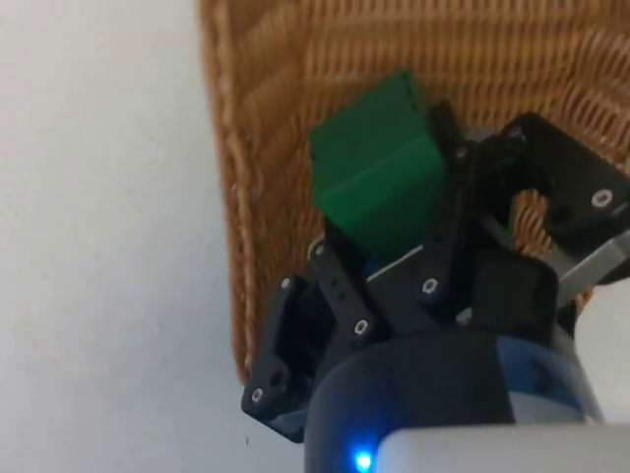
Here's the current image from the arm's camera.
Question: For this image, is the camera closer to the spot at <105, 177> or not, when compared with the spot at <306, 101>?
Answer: no

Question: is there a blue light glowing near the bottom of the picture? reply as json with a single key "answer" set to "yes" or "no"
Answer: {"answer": "yes"}

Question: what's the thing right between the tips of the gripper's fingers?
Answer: it's a green block.

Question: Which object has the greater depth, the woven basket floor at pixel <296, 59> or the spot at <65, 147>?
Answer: the spot at <65, 147>

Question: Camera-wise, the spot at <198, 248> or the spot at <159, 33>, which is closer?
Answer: the spot at <159, 33>

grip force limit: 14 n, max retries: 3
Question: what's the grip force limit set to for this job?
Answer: 14 n

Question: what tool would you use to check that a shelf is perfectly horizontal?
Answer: a spirit level

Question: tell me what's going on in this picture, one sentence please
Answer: a black robot gripper has its fingers around a green block inside a brown woven basket on a white surface.

